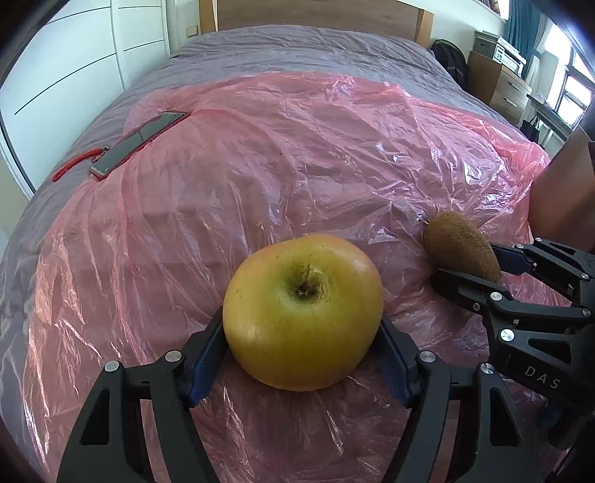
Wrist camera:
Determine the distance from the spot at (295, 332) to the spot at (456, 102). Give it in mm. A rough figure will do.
657 millimeters.
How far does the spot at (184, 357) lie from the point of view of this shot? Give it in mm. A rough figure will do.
71 millimeters.
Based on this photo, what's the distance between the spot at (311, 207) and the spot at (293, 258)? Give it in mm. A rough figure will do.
60 millimeters.
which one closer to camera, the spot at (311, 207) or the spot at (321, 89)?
The spot at (311, 207).
